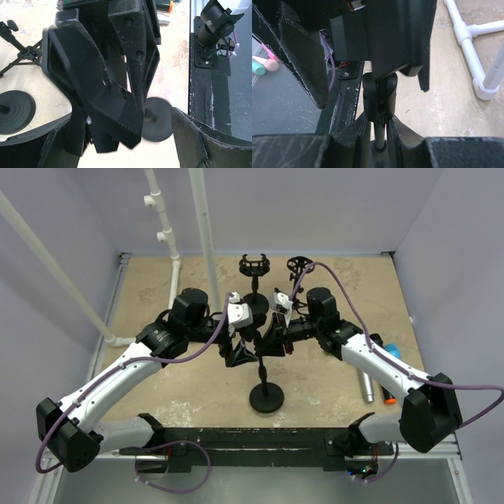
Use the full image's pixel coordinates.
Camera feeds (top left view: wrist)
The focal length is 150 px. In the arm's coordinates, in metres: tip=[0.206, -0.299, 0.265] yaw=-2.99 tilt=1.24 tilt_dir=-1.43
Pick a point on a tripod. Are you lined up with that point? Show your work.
Tripod: pixel (18, 54)
Where the gripper would land, going straight down: (132, 133)
Gap right in the picture: about -0.276 m
Gap up in the picture: about 0.176 m
Picture right, in the arm's axes = (cos(yaw), sin(yaw)) = (cos(-2.99), sin(-2.99)) = (-0.989, -0.151)
Picture up, in the arm's axes = (-sin(yaw), cos(yaw)) = (0.151, -0.989)
Move = gap right * picture right + gap up * picture up = -0.276 * (-0.989, -0.151) + 0.176 * (0.151, -0.989) = (0.300, -0.132) m
New position = tip + move = (0.206, -0.299) + (0.300, -0.132) = (0.506, -0.431) m
Length of the move = sqrt(0.300^2 + (-0.132)^2) = 0.328 m
Lined up (within 0.02 m)? 0.328 >= 0.02, so no
